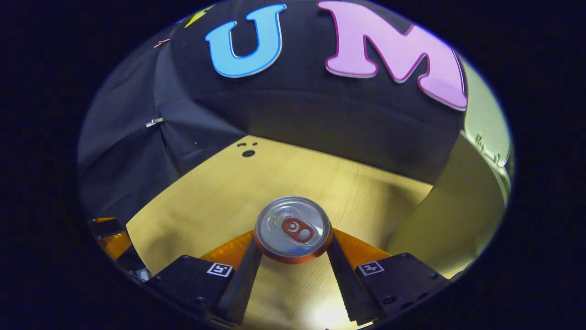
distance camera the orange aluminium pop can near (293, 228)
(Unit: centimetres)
About 8.9 centimeters.
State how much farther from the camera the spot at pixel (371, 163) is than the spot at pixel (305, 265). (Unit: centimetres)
About 21.3 centimeters.
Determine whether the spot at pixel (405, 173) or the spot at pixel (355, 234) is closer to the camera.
The spot at pixel (355, 234).
